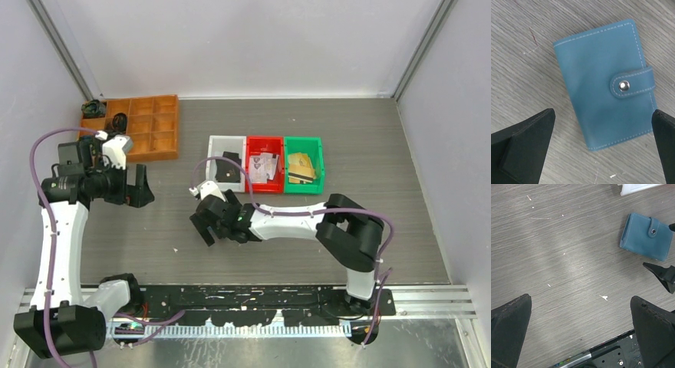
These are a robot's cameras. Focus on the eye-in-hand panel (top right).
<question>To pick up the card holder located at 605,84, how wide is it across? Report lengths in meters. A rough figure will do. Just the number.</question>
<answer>0.08</answer>
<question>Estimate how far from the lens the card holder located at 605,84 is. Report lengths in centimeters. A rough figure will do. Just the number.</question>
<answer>15</answer>
